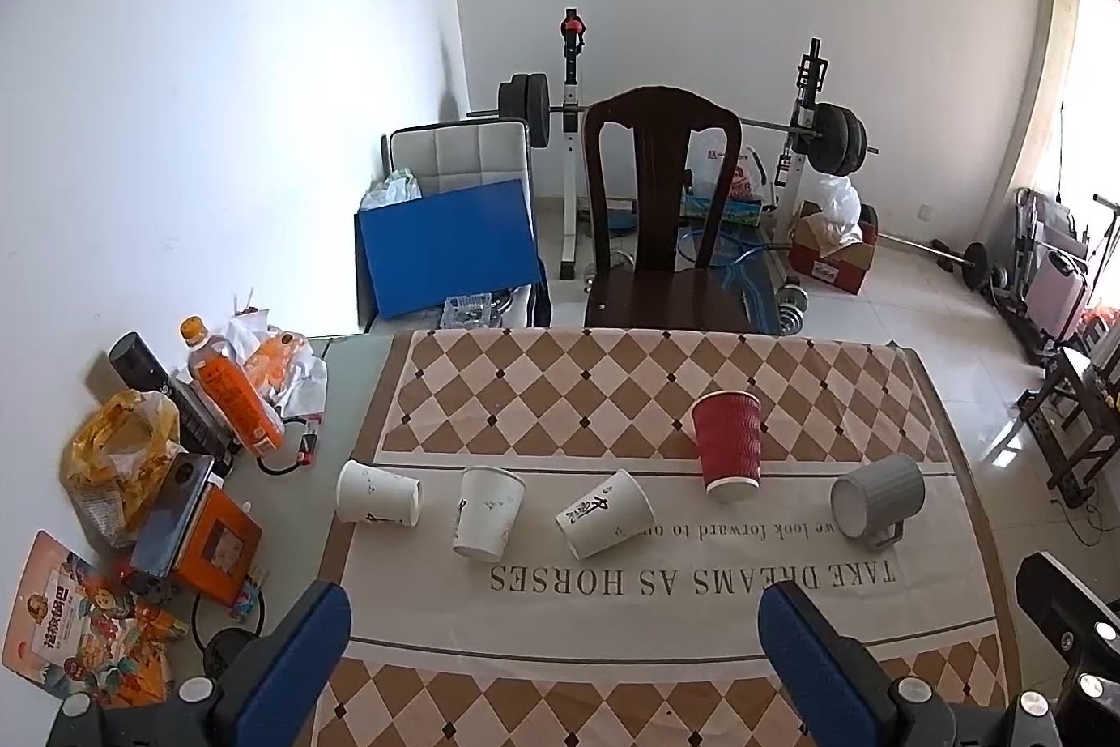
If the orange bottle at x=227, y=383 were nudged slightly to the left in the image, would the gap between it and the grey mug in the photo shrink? No.
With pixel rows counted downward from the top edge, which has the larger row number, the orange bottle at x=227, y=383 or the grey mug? The grey mug.
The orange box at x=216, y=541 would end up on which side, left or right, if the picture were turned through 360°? Left.
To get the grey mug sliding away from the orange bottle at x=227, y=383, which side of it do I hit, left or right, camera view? Left.
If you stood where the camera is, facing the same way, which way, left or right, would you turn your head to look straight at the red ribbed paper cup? Right.
